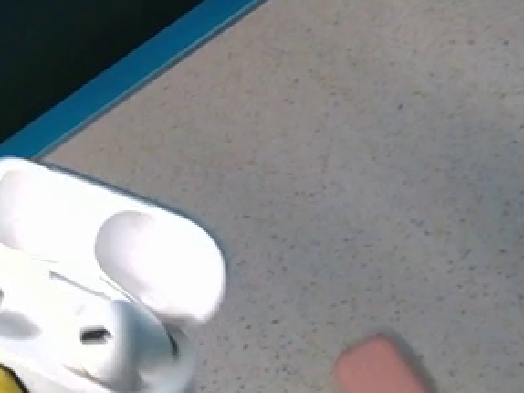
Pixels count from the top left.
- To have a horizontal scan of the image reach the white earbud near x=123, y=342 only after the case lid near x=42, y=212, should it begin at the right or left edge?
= left
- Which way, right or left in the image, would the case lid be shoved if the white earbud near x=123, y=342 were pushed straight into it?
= left
